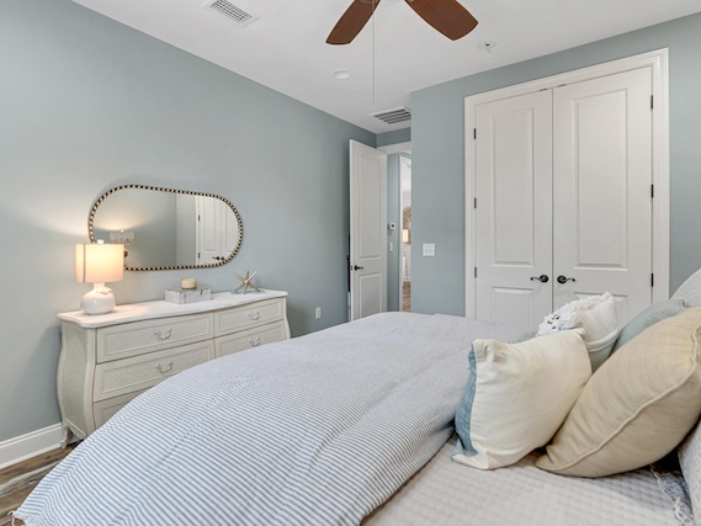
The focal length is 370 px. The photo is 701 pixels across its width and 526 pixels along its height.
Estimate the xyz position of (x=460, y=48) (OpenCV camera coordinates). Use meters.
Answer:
(0.84, -1.64, 2.83)

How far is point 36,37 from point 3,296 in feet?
4.88

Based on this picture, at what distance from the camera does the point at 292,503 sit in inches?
26.9

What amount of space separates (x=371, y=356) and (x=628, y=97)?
2760 mm

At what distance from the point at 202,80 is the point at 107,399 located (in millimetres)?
2414

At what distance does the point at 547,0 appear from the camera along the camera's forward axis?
2.29 meters

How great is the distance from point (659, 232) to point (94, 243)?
377 cm

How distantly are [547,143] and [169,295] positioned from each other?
3.12 metres

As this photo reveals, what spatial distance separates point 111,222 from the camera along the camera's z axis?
240 centimetres

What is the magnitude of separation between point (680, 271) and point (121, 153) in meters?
3.87

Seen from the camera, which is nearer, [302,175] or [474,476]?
[474,476]

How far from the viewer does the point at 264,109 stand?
345 cm

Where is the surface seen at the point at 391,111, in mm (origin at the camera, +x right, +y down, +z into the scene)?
(443, -1673, 4058)

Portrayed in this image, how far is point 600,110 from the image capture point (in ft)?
9.07

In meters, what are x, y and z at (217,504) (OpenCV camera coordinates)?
(-0.25, 0.45, 0.67)

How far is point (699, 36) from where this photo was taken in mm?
2464

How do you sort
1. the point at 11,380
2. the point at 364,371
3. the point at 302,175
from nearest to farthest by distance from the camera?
the point at 364,371, the point at 11,380, the point at 302,175

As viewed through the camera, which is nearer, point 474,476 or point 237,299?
point 474,476

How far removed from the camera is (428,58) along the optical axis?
9.71 feet

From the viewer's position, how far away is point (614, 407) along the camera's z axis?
0.77 metres

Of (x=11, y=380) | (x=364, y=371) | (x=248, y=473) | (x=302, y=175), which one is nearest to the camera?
(x=248, y=473)

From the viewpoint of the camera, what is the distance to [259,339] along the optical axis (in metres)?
2.86

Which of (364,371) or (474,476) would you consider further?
(364,371)
